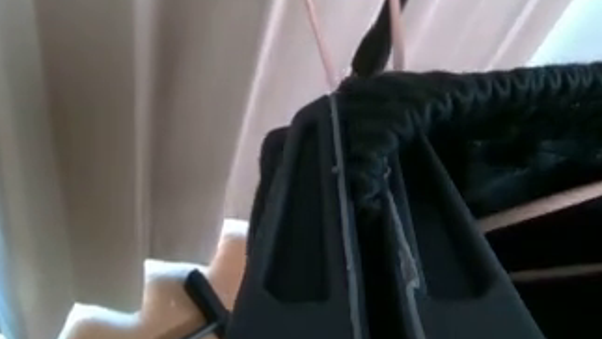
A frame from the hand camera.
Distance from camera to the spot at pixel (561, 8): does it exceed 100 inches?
no
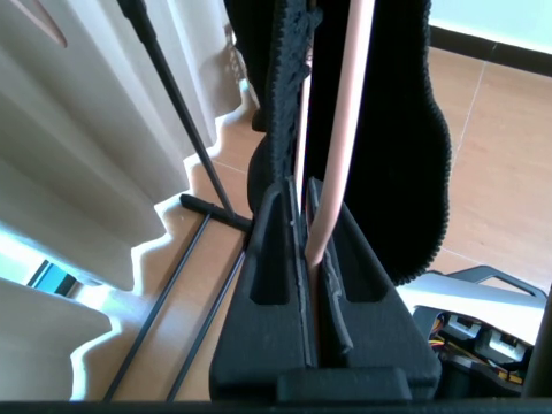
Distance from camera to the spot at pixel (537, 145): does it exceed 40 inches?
yes
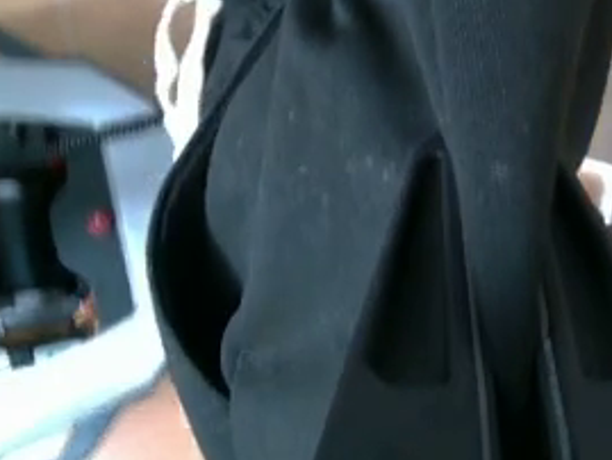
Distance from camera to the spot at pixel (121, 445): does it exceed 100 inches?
no
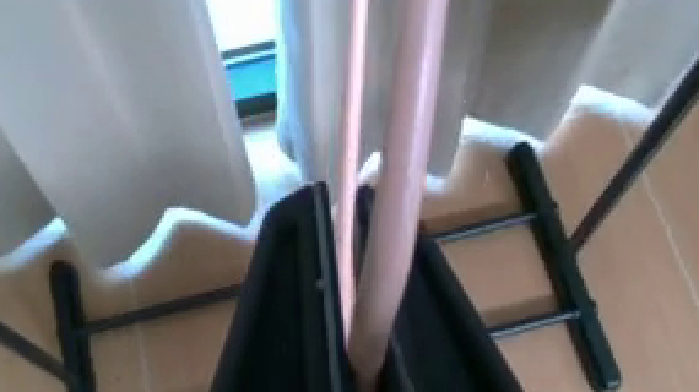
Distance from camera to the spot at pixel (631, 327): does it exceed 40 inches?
yes
